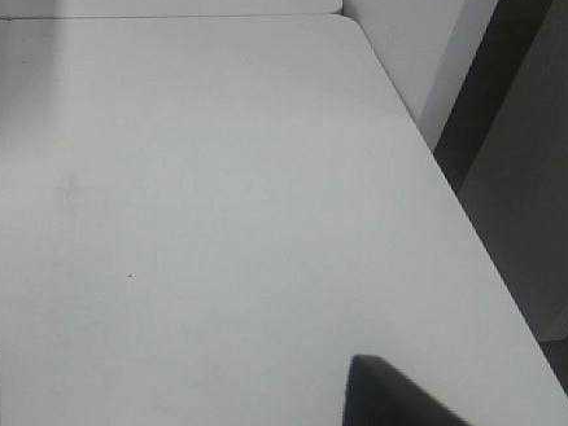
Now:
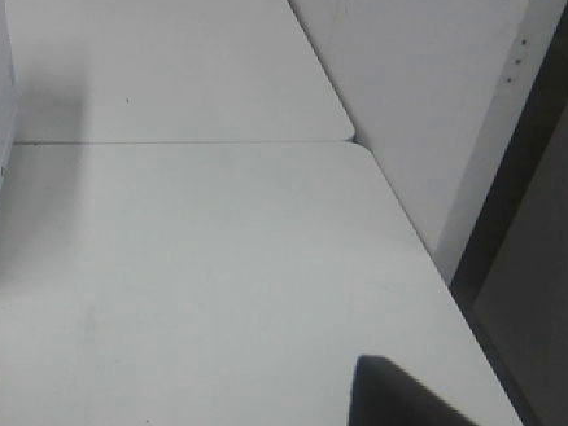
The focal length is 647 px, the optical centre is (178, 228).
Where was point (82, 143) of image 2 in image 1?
[58, 17]
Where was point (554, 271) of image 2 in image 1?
[539, 159]
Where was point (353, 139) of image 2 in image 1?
[341, 11]
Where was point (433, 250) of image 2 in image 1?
[419, 116]
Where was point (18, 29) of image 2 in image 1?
out of view
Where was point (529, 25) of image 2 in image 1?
out of view
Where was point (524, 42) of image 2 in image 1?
out of view
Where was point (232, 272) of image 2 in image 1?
[214, 141]
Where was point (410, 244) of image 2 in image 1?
[395, 112]
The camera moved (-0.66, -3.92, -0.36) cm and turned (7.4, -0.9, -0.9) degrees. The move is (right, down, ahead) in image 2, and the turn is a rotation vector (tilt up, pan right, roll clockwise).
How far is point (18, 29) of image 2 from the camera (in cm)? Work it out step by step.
Match in image 1: out of view, so can't triangulate
Depth ≈ 91.4 cm
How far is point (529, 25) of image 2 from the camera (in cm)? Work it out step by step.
Match in image 1: out of view, so can't triangulate
Depth ≈ 45.5 cm
